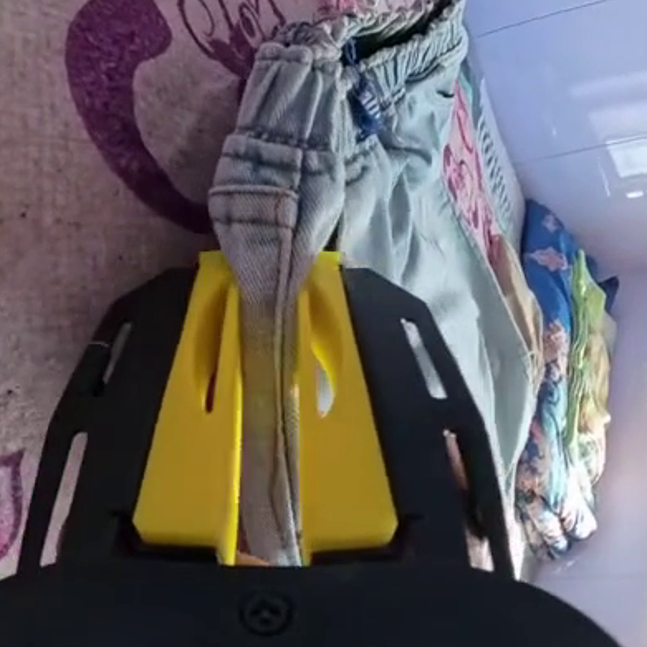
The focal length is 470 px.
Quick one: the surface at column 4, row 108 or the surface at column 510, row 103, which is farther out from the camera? the surface at column 510, row 103
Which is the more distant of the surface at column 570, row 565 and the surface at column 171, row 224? the surface at column 570, row 565
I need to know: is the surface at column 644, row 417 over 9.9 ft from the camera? no
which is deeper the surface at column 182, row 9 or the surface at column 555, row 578 the surface at column 555, row 578
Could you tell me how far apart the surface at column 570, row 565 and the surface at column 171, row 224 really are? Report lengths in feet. 6.2 ft
